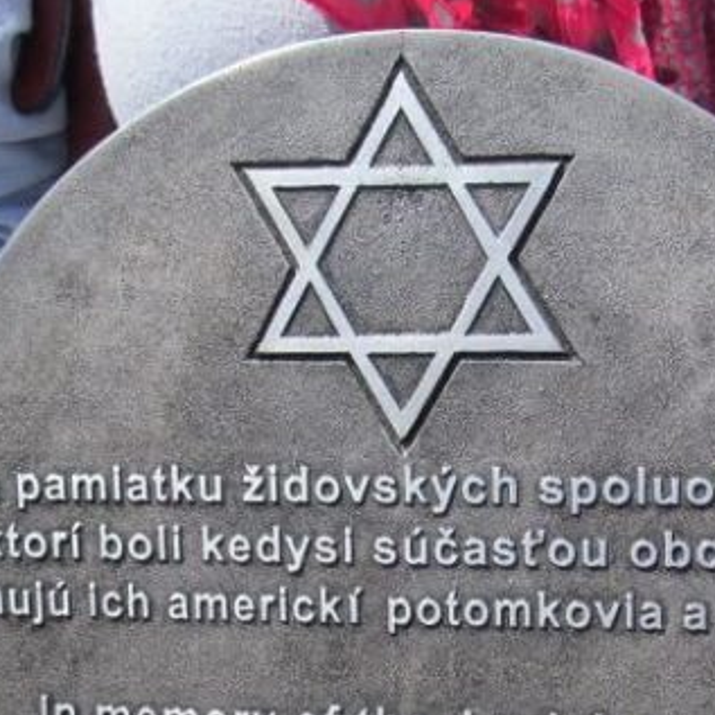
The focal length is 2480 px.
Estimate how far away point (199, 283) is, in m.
0.798
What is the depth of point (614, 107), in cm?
76.4
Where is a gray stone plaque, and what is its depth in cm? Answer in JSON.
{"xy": [456, 594], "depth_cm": 80.2}
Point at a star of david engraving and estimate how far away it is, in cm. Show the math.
Location: (472, 210)
Edges: (395, 71), (409, 440)
Apparent size = √((409 − 395)² + (440 − 71)²) = 369 px
True size ≈ 11.7 cm
Depth = focal length × true size / apparent size = 2480 × 11.7 / 369 = 78.6 cm
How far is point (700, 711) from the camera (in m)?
0.797
